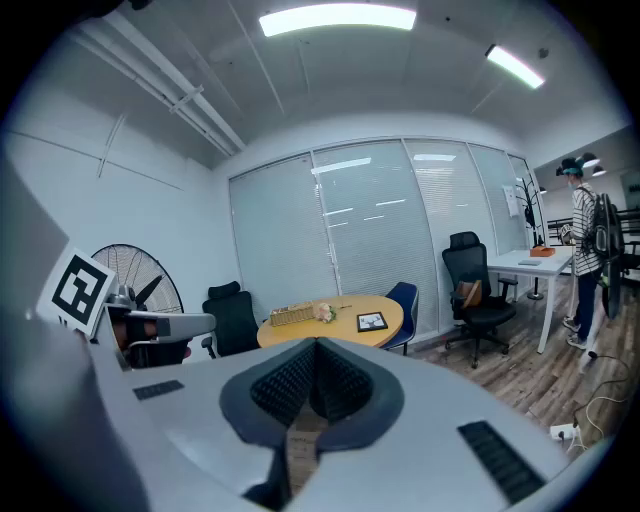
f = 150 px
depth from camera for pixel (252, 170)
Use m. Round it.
1.49 m
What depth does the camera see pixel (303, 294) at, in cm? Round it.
149 cm
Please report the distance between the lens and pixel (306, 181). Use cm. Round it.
146 cm
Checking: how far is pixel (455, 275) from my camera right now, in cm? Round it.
118 cm
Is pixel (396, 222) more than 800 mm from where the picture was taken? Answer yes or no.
yes
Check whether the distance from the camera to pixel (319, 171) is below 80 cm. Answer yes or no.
no
